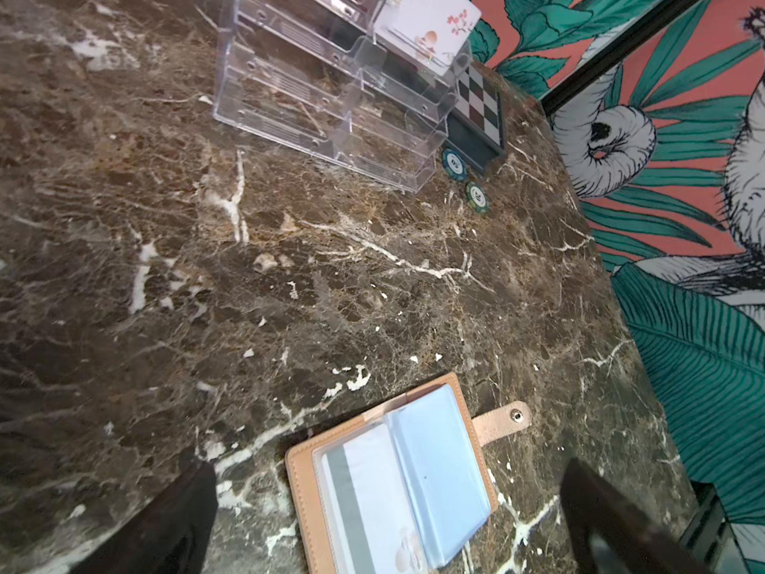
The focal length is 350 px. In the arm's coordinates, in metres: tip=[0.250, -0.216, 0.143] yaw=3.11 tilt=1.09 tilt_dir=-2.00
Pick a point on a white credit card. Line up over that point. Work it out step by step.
White credit card: at (427, 19)
Spot straight below the gripper: (231, 482)
Gap right in the picture ~ 0.072 m
Gap up in the picture ~ 0.331 m
Picture right, in the arm's axes = (cos(yaw), sin(yaw)) = (cos(3.11), sin(3.11)) = (-1.000, 0.032)
Picture up, in the arm's axes = (-sin(yaw), cos(yaw)) = (-0.032, -1.000)
Move = gap right * picture right + gap up * picture up = 0.072 * (-1.000, 0.032) + 0.331 * (-0.032, -1.000) = (-0.083, -0.329) m
New position = tip + move = (0.250, -0.216) + (-0.083, -0.329) = (0.167, -0.545) m
Length of the move = sqrt((-0.083)**2 + (-0.329)**2) = 0.339 m
Already lined up (within 0.02 m)? 0.339 >= 0.02, so no
